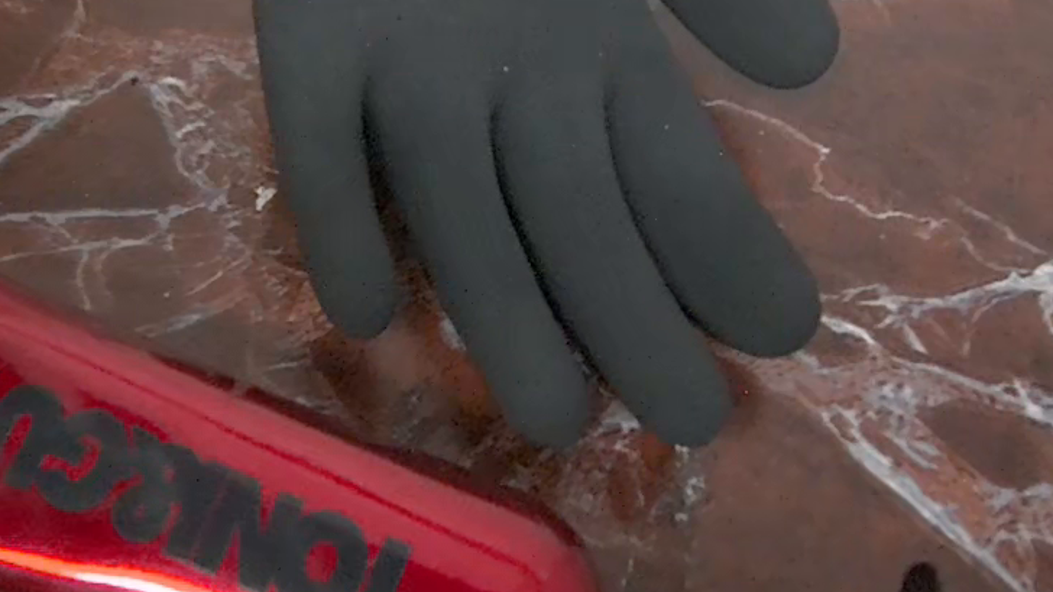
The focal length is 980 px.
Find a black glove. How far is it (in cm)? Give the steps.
Location: (463, 44)
Edges: (266, 93), (837, 29)
Size in the image = sqrt((837 - 266)^2 + (93 - 29)^2) = 575 px
Physical size: about 13.3 cm
Distance from the camera = focal length * physical size / size in the image = 980 * 13.3 / 575 = 22.7 cm
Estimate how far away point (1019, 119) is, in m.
0.27
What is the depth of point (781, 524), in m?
0.19
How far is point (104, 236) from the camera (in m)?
0.21
